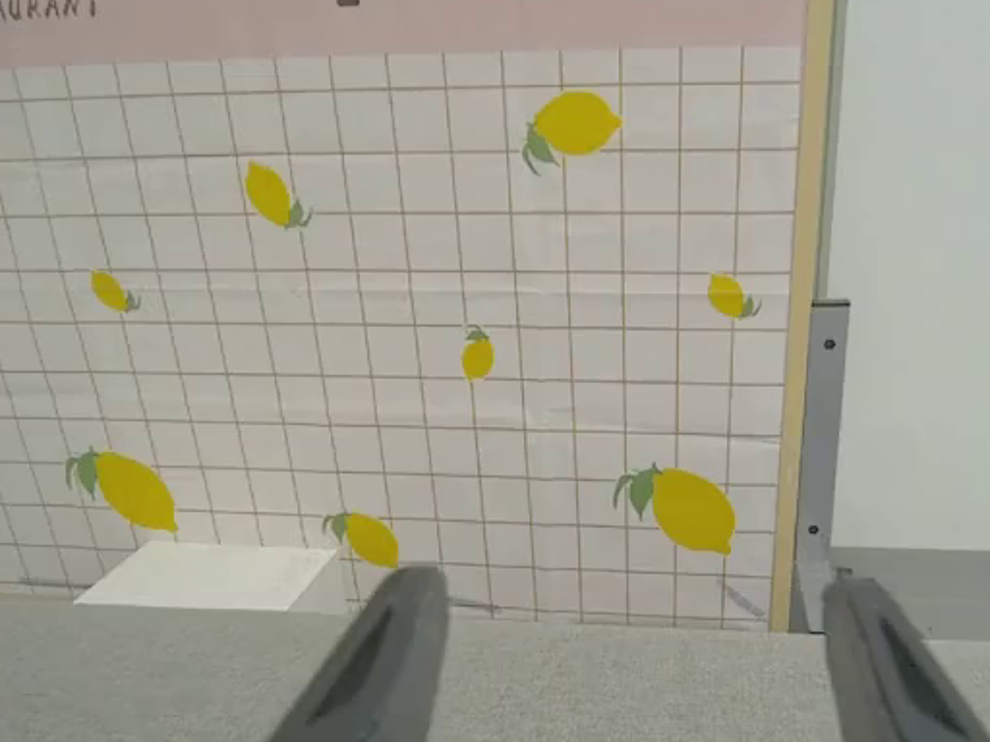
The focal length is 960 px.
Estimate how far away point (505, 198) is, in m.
0.84
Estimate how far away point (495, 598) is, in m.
1.02
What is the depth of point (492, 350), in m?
0.91
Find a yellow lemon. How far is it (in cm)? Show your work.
Location: (105, 472)
Opposite edges: (78, 456), (174, 517)
Size in pixels = √((174 - 78)² + (517 - 456)²) = 114 px
Physical size ≈ 12.0 cm
Depth = focal length · physical size / size in pixels = 960 · 12.0 / 114 = 101.1 cm
